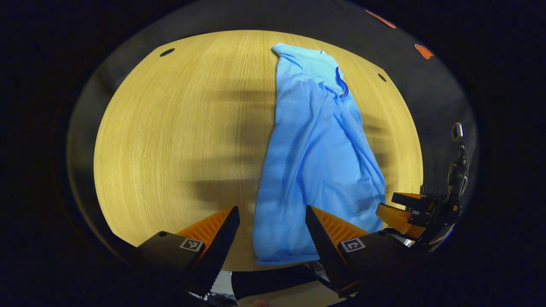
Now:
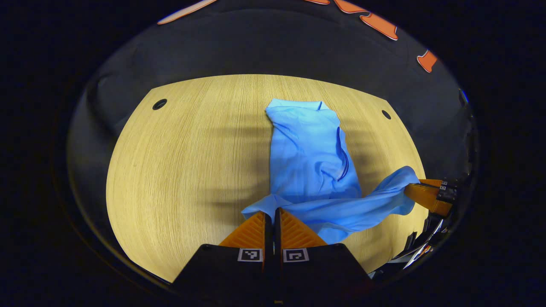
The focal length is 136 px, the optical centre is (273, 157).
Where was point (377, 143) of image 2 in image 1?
[373, 93]
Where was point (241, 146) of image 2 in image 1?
[249, 70]
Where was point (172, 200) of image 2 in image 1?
[172, 118]
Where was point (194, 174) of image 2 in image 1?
[201, 91]
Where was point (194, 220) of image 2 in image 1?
[194, 132]
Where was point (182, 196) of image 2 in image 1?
[185, 111]
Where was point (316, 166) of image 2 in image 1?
[319, 89]
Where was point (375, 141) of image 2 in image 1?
[371, 91]
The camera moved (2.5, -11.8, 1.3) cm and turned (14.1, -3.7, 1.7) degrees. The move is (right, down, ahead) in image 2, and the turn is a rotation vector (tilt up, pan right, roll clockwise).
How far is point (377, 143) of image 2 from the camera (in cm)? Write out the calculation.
Same point in image 1: (373, 93)
Lens distortion: too large to triangulate
Depth by eye ≈ 31.9 cm
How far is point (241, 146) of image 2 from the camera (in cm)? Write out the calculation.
Same point in image 1: (249, 70)
Lens distortion: too large to triangulate
Depth by eye ≈ 26.4 cm
